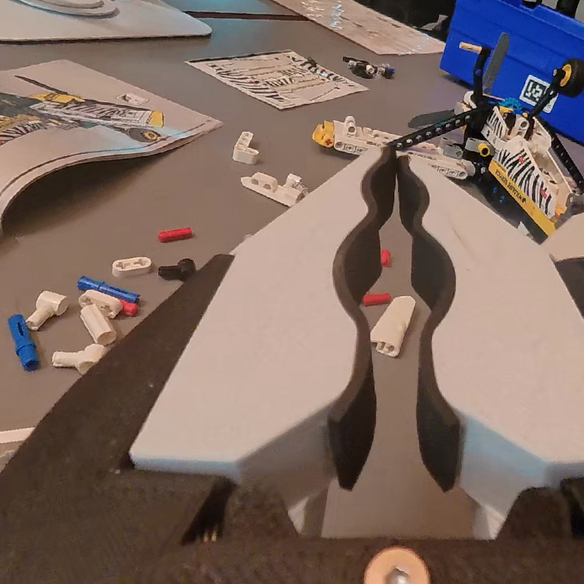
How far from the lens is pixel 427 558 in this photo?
0.181ft

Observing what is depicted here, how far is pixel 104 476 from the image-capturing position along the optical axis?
72 millimetres

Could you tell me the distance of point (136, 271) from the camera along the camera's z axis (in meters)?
0.258

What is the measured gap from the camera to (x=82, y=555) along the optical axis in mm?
66

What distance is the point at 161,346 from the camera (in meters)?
0.086

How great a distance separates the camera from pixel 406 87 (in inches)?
22.33

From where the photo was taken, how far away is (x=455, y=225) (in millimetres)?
99

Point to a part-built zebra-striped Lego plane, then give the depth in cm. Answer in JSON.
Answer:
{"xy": [521, 165], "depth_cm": 33.5}

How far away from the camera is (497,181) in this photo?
374 mm
